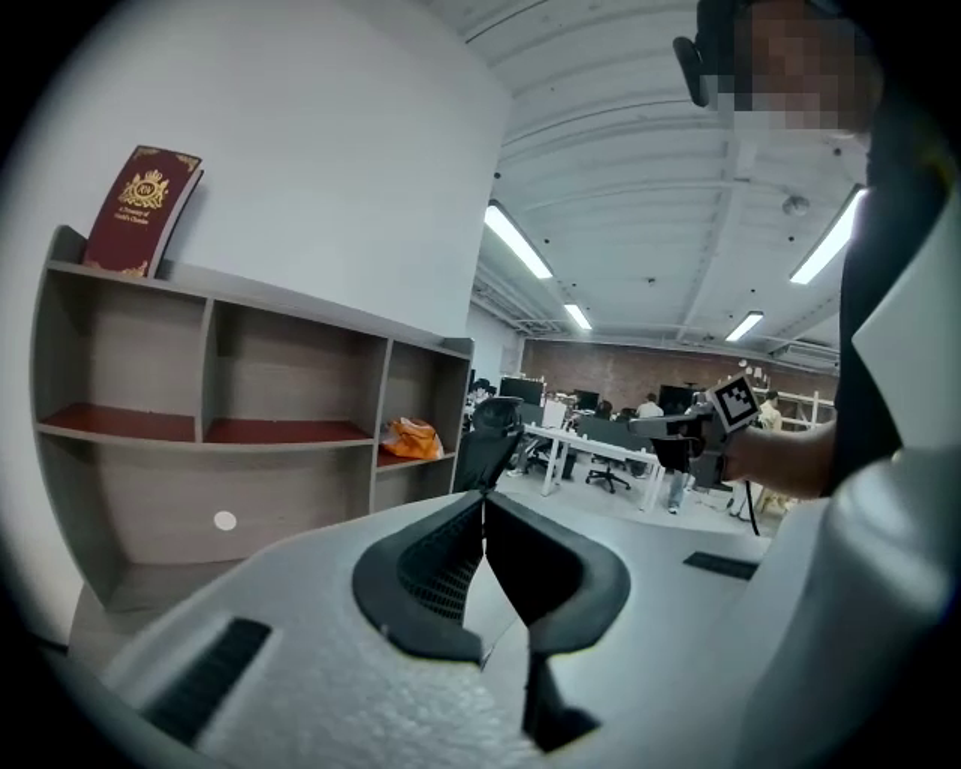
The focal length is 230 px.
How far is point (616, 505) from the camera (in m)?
2.350
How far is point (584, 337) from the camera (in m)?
4.671
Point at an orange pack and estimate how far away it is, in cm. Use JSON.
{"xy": [409, 439], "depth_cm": 53.1}
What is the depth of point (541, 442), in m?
3.043
